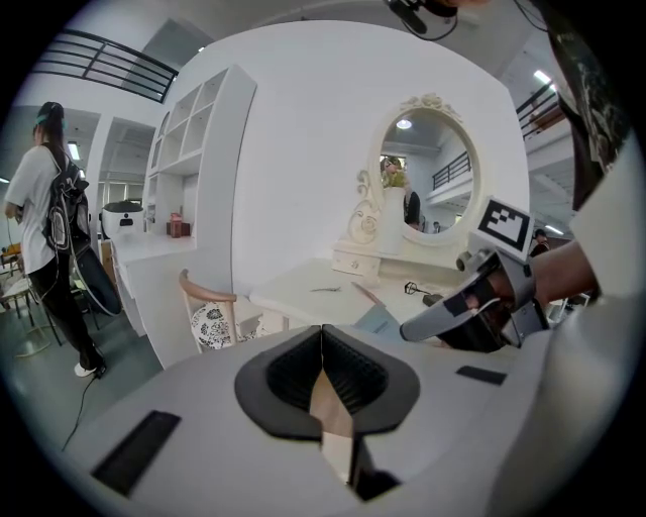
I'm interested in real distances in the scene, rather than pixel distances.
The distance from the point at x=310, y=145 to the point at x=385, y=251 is 24.1 inches.
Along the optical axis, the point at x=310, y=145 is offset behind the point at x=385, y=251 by 5.3 inches.
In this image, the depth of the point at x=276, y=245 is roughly 31.7 inches.
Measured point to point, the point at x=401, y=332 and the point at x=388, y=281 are 15.0 inches apart.
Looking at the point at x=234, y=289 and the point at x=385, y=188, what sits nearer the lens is the point at x=385, y=188.
